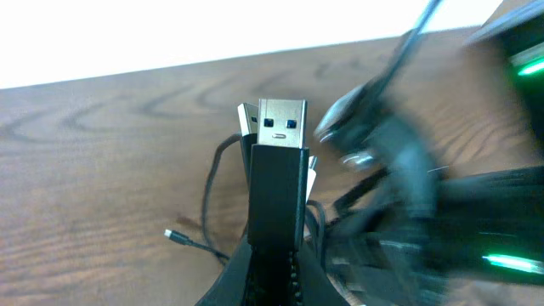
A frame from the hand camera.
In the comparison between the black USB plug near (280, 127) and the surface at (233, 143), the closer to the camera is the black USB plug near (280, 127).
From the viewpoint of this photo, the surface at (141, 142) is 434mm away.
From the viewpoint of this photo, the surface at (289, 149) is 83mm away.
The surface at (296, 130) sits 85mm from the camera.
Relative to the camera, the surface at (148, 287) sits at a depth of 331mm.
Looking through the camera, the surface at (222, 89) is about 513mm away.
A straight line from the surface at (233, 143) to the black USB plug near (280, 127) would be 376mm long.
